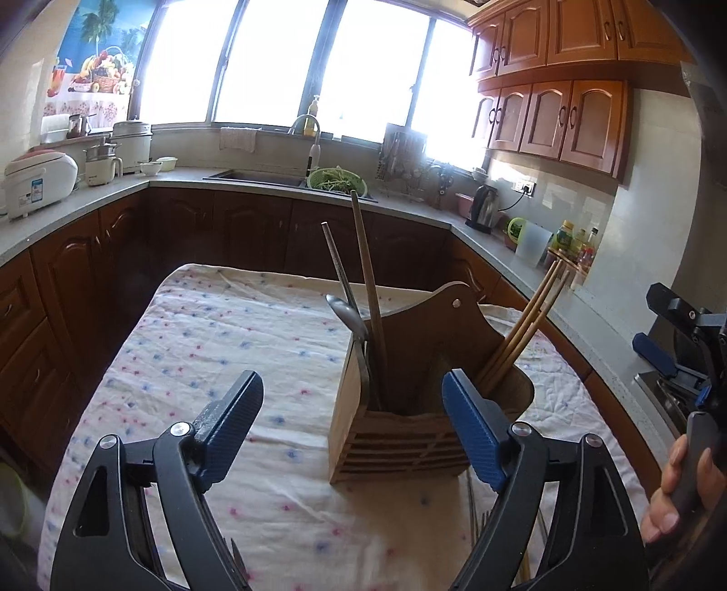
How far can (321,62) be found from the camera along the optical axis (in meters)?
1.319

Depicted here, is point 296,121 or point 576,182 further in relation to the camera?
point 296,121

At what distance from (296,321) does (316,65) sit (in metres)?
1.780

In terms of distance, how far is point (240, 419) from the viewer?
3.41 inches

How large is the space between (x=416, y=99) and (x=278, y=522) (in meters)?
2.053

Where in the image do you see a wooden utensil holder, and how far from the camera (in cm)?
[399,431], 17.5 cm

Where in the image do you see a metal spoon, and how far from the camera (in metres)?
(348, 314), 0.197 metres

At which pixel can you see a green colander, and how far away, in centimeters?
[336, 180], 133.7 centimeters

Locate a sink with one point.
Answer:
(259,176)

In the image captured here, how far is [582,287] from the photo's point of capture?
2.472ft

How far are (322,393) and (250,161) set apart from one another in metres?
1.550

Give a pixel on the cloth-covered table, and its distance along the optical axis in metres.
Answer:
(204, 346), 0.327 metres

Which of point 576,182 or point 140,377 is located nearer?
point 140,377

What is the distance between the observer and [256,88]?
137.7 centimetres

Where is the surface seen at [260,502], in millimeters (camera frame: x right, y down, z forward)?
(-76, 173, 183)

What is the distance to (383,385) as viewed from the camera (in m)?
0.197

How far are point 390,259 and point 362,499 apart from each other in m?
1.135

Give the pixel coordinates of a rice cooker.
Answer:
(40, 182)

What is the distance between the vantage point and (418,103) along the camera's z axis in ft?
4.953

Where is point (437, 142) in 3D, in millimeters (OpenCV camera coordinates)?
(597, -1066, 1637)

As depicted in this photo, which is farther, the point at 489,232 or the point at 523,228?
the point at 489,232

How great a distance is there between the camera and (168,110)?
132.0 cm

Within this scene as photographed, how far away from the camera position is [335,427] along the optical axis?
23.3 centimetres
